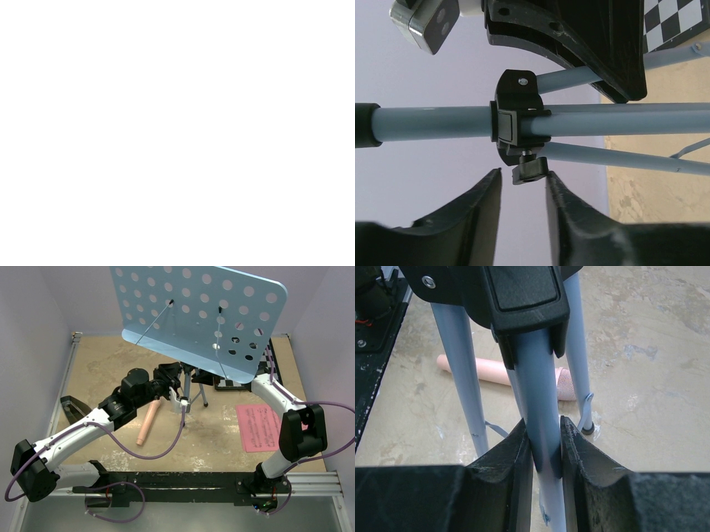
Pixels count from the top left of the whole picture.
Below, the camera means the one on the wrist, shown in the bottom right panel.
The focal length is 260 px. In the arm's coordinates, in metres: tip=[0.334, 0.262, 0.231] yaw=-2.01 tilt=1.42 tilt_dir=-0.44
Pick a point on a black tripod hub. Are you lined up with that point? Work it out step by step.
Black tripod hub: at (493, 277)
Going straight down, the gripper lands at: (545, 436)
Gap right in the image ≈ -0.011 m
Gap up in the image ≈ 0.005 m
Image right, in the arm's axes = (cos(yaw), sin(yaw)) = (cos(-2.01), sin(-2.01)) = (-0.425, -0.905)
Image up, in the arm's axes = (-sin(yaw), cos(yaw)) = (0.905, -0.425)
Move = gap right × image right + gap up × image up = -0.011 × (-0.425, -0.905) + 0.005 × (0.905, -0.425) = (0.009, 0.008) m
Goal = tip + move = (0.334, 0.262) + (0.009, 0.008) = (0.343, 0.270) m
Length of the move = √(0.009² + 0.008²) = 0.012 m
Lined up (within 0.02 m)? 0.012 < 0.02, so yes
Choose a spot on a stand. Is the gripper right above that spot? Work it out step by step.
Stand: at (539, 380)
Going straight down, the gripper lands at: (545, 436)
Gap right in the image ≈ 0.000 m
Gap up in the image ≈ -0.010 m, ignoring height (the point only appears above the landing spot because of the viewpoint)
Image right, in the arm's axes = (cos(yaw), sin(yaw)) = (cos(-2.01), sin(-2.01)) = (-0.425, -0.905)
Image up, in the arm's axes = (-sin(yaw), cos(yaw)) = (0.905, -0.425)
Move = gap right × image right + gap up × image up = 0.000 × (-0.425, -0.905) + (-0.010) × (0.905, -0.425) = (-0.009, 0.004) m
Goal = tip + move = (0.334, 0.262) + (-0.009, 0.004) = (0.325, 0.266) m
Length of the move = √((-0.009)² + 0.004²) = 0.010 m
Lined up (within 0.02 m)? 0.010 < 0.02, so yes
